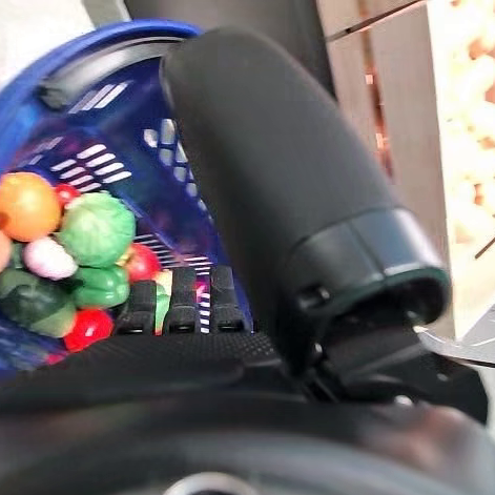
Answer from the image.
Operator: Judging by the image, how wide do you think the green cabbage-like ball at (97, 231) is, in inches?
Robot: approx. 3.5 inches
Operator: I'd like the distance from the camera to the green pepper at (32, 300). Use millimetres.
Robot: approx. 391 millimetres
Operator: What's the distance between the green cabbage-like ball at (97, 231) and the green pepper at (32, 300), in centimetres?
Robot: approx. 11.4 centimetres
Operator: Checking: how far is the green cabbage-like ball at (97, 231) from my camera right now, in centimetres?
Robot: approx. 40.0 centimetres
